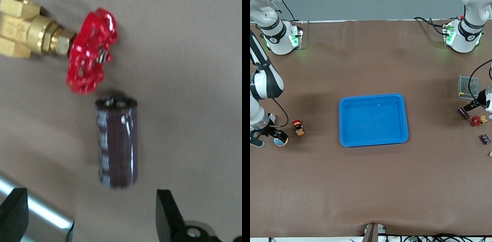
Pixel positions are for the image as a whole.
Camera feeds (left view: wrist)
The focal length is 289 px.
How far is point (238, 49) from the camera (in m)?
0.199
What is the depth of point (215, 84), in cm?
20.7
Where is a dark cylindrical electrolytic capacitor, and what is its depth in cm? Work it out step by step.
Pixel: (116, 141)
Opposite edges: (115, 93), (118, 188)
Apparent span = √((118 - 115)² + (188 - 93)²) = 95 px
True span ≈ 6.8 cm
Distance from the camera = focal length × true span / apparent span = 289 × 6.8 / 95 = 20.7 cm
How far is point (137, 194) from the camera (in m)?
0.240
